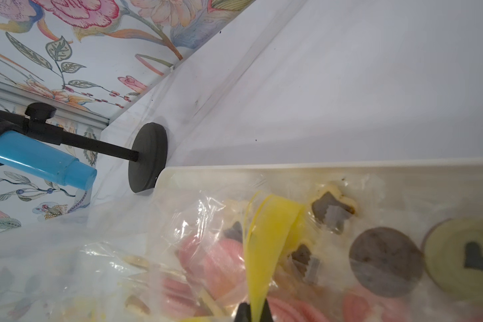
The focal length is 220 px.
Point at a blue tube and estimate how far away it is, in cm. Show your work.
Pixel: (14, 149)
Edges: (7, 164), (19, 133)
Size in pixels = sqrt((19 - 7)**2 + (164 - 133)**2) = 33 px
Actual size ~ 3.0 cm
Distance = focal length * actual size / size in pixels = 220 * 3.0 / 33 = 20.0 cm
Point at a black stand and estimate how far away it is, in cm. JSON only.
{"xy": [145, 156], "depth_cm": 33.8}
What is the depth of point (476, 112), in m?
0.104
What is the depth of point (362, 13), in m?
0.150
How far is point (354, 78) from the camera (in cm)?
14.7
